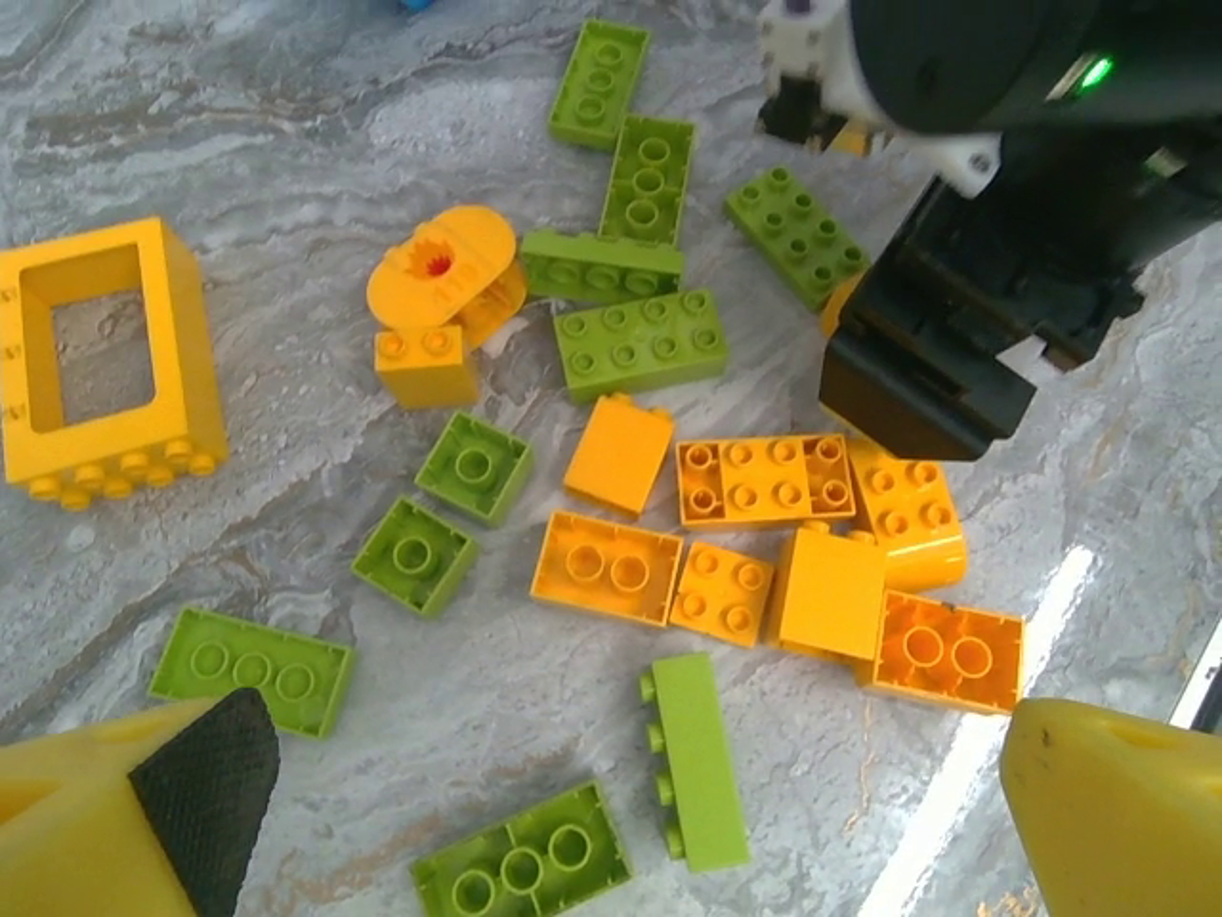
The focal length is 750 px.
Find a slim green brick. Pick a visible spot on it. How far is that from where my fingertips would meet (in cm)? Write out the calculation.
Where the fingertips would meet: at (630, 741), depth ≈ 9.3 cm
Slim green brick: at (697, 761), depth ≈ 23.4 cm
Forward = object depth - fingertip depth = 23.4 - 9.3 = 14.1 cm
Right of the fingertips ≈ 2.3 cm
Down from the fingertips ≈ 5.9 cm
Straight-line distance = √(forward² + right² + down²) = √(14.1² + 2.3² + 5.9²) = 15.5 cm
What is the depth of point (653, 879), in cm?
25.0
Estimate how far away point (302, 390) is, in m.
0.305
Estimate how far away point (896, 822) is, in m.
0.256
